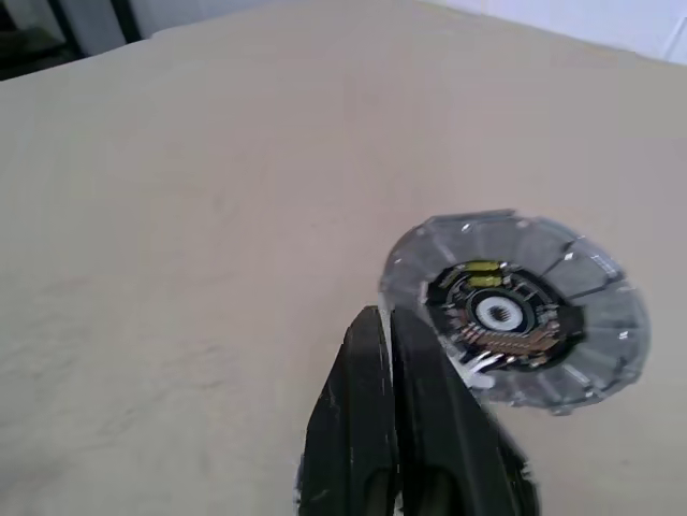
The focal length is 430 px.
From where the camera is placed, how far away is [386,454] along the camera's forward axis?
60 mm

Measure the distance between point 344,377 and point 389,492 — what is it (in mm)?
20

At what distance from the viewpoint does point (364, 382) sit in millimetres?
71

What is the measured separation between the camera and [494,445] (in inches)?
2.48

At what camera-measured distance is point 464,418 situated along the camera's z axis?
0.07 metres

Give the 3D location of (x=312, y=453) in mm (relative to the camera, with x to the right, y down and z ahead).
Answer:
(-4, 29, 62)

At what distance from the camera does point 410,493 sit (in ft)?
0.21

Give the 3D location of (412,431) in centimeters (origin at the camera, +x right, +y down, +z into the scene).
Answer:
(1.1, 2.7, 6.4)

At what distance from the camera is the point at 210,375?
0.23 m

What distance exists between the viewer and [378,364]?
0.07 metres

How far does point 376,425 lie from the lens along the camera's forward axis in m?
0.06

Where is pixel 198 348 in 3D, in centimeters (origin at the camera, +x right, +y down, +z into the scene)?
(-8.1, 5.3, 23.9)

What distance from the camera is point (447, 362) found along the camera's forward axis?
0.08 metres
